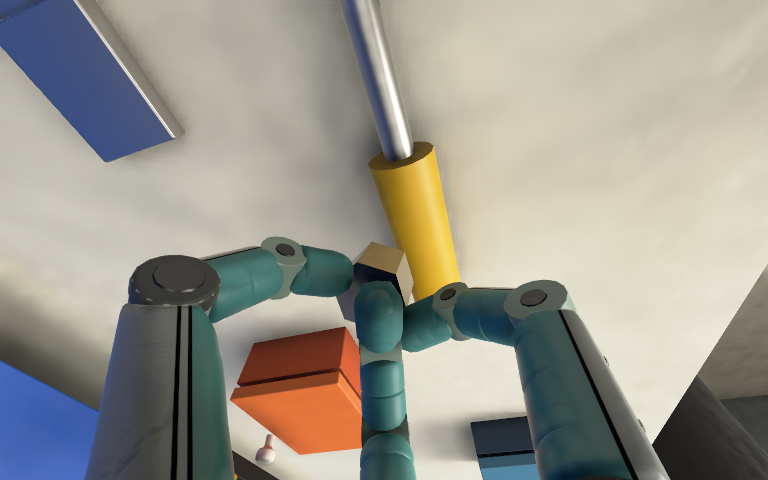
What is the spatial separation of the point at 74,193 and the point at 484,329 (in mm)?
319

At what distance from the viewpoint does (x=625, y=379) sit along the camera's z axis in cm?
38.7

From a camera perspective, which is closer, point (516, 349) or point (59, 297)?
point (516, 349)

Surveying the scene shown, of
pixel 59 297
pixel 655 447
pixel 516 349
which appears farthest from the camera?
pixel 655 447

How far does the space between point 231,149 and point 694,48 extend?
0.300 meters

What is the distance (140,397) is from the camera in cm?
4.8

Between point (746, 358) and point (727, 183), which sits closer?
point (727, 183)

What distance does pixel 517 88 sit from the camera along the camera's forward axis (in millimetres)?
182

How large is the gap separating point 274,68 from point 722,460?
5.216 feet

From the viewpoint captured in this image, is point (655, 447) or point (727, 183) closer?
point (727, 183)

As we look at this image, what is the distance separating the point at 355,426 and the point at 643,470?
0.345 meters

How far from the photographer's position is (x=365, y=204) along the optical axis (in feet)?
0.765

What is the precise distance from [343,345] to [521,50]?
291 millimetres

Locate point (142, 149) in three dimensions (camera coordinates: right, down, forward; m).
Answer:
(-0.164, -0.061, 0.194)

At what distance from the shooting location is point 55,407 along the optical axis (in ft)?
0.958

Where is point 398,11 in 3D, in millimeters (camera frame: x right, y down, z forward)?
(8, -128, 160)

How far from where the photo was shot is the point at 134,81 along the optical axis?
17.0 cm

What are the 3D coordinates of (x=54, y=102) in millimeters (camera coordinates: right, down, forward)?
(-204, -85, 177)

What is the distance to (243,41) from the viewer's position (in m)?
0.169

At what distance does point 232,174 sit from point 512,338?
0.219 meters

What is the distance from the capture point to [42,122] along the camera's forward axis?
198 mm

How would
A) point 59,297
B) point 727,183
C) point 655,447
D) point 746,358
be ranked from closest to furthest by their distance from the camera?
point 727,183 < point 59,297 < point 655,447 < point 746,358

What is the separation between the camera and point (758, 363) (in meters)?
1.808
